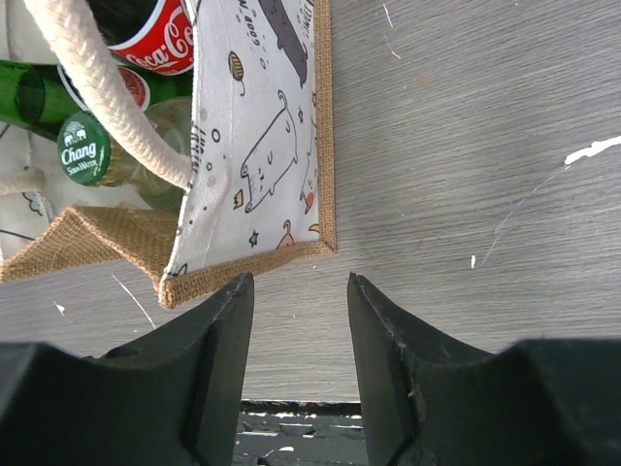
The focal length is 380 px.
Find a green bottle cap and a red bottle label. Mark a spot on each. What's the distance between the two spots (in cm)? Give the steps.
Green bottle cap: at (84, 146), depth ~ 13.7 cm
Red bottle label: at (160, 48), depth ~ 16.4 cm
Difference across the image ~ 5.2 cm
Depth difference = 16.4 - 13.7 = 2.7 cm
Total distance = sqrt(difference across the image**2 + depth difference**2) = sqrt(5.2**2 + 2.7**2) = 5.9 cm
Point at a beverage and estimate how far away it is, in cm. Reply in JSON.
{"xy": [40, 97], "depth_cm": 17.3}
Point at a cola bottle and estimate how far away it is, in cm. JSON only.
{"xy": [147, 33], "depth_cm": 15.4}
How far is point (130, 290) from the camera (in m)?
0.38
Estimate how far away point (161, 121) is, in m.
0.18
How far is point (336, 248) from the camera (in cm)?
28.3
